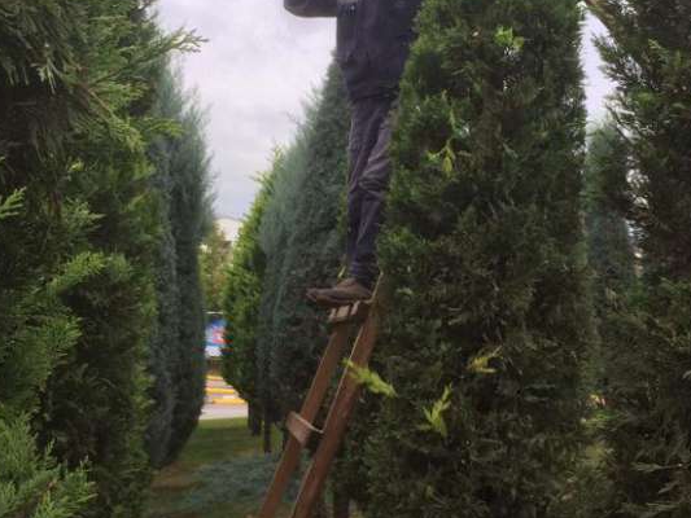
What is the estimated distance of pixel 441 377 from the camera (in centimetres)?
398

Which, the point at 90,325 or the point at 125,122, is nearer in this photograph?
the point at 125,122

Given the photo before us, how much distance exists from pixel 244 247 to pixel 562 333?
37.8 feet

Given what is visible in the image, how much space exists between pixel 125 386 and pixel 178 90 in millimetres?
6288

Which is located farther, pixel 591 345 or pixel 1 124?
pixel 591 345

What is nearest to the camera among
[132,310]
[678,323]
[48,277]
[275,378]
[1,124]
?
[1,124]

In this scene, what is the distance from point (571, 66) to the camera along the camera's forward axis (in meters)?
4.12

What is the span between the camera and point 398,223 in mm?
4181

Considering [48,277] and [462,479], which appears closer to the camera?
[48,277]

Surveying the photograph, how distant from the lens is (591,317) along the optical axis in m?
4.13

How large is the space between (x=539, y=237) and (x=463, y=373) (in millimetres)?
730

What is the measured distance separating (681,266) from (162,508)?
8.46 meters

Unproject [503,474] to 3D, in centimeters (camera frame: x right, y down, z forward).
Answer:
(71, 97, 387)

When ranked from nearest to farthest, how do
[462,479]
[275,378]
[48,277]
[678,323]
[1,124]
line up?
1. [1,124]
2. [48,277]
3. [678,323]
4. [462,479]
5. [275,378]

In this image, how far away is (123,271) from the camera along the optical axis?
4.57m

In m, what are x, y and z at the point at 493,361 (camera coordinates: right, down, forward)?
(0.68, 0.47, 3.95)

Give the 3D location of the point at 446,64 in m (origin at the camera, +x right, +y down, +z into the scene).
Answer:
(0.49, -0.95, 4.06)

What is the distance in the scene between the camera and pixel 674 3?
316 cm

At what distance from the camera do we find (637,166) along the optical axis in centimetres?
325

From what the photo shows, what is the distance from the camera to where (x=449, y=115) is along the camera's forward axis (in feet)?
13.1

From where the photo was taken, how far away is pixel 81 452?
4.38m

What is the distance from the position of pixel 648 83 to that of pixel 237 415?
24.2 metres

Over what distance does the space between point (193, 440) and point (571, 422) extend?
44.7 ft
